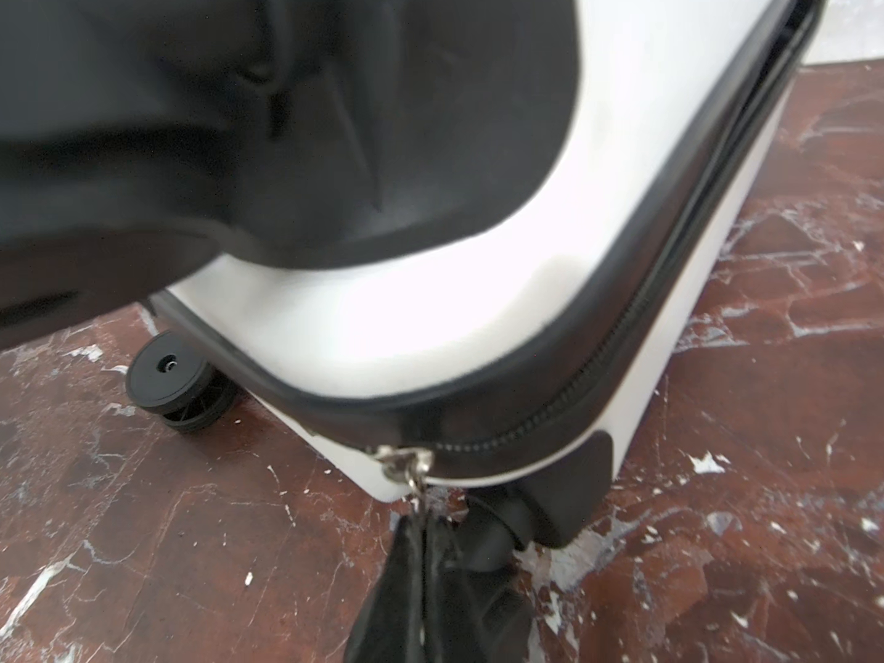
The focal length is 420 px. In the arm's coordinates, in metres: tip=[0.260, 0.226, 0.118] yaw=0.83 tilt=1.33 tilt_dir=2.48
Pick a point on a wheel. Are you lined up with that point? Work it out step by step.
Wheel: pixel (175, 383)
Where the gripper would land, going straight down: (497, 648)
Offset right in the image ≈ -0.178 m
Offset up in the image ≈ 0.128 m
Image right, in the arm's axes = (cos(yaw), sin(yaw)) = (cos(0.83), sin(0.83)) = (0.675, 0.738)
Image up, in the arm's axes = (-sin(yaw), cos(yaw)) = (-0.738, 0.675)
Move = offset right × image right + offset up × image up = -0.178 × (0.675, 0.738) + 0.128 × (-0.738, 0.675) = (-0.215, -0.045) m
Goal = tip + move = (0.260, 0.226) + (-0.215, -0.045) = (0.045, 0.181) m
Distance to move = √((-0.215)² + (-0.045)²) = 0.220 m
Lined up (within 0.02 m)? 0.220 ≥ 0.02, so no
